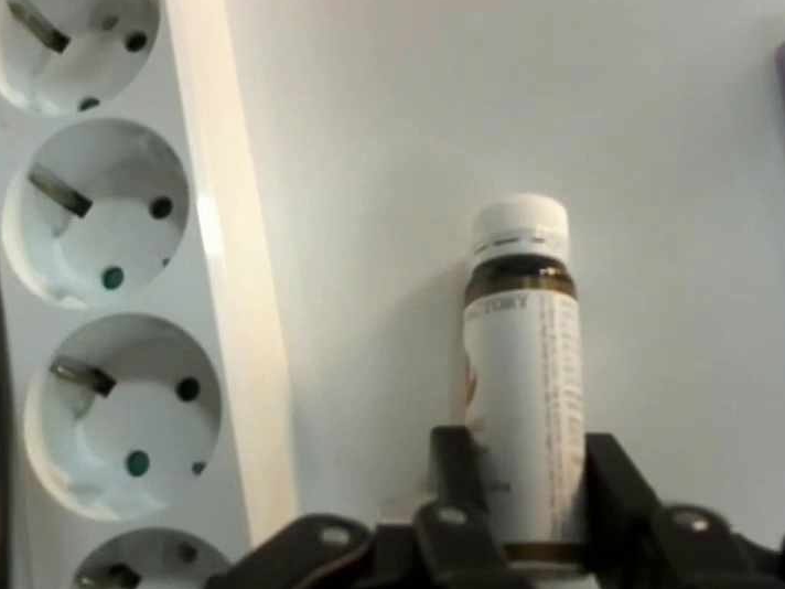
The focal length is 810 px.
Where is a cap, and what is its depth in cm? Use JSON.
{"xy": [522, 224], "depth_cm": 17.0}
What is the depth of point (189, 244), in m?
0.154
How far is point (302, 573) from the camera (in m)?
0.111
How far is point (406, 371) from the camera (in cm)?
18.5
